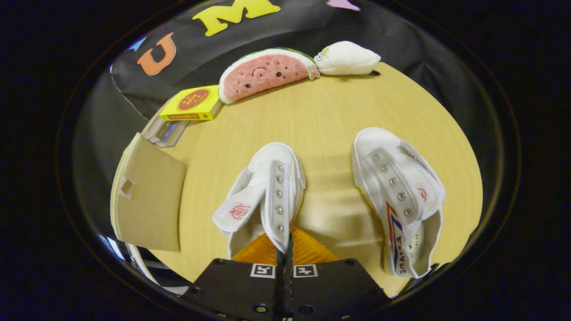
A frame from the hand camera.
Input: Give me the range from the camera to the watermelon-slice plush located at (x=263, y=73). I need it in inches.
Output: Roughly 12.0 in from the viewpoint.
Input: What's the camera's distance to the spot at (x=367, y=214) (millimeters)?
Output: 155 mm.
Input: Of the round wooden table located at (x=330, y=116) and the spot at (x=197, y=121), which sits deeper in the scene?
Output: The spot at (x=197, y=121) is further.
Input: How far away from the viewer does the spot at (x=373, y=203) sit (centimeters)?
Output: Depth: 13.7 cm.
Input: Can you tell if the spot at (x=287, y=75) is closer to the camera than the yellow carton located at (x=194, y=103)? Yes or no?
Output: yes
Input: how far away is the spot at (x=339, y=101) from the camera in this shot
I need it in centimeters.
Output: About 28.3 cm.
